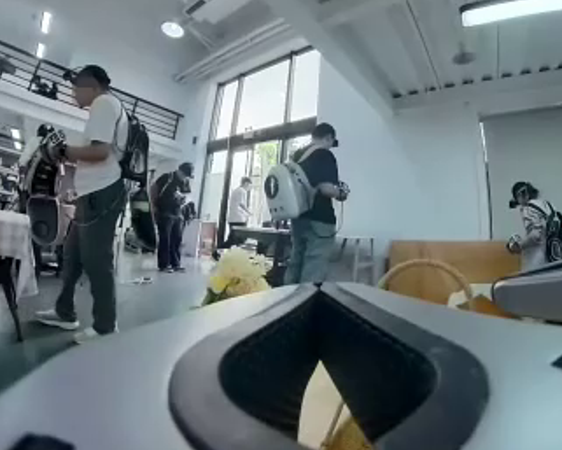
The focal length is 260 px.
Q: Give the depth of the spot at [498, 62] relative to the camera. Tell me briefly.
A: 1.92 metres or so.
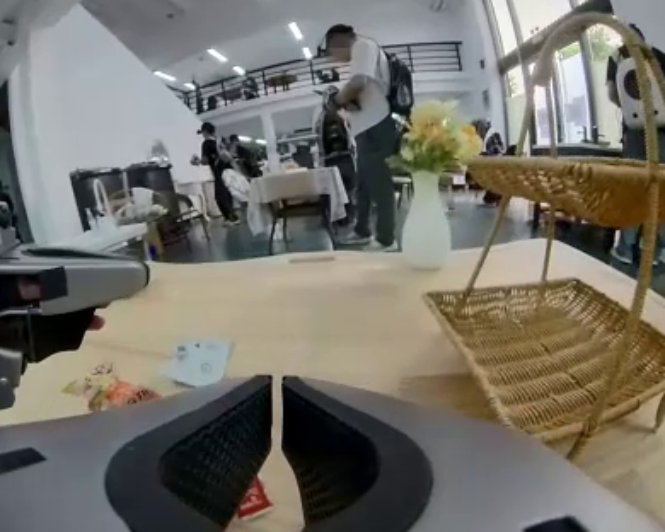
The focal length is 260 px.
Q: Give the depth of the spot at [490, 70] relative to the camera. Tell me briefly.
A: 4.05 metres or so.
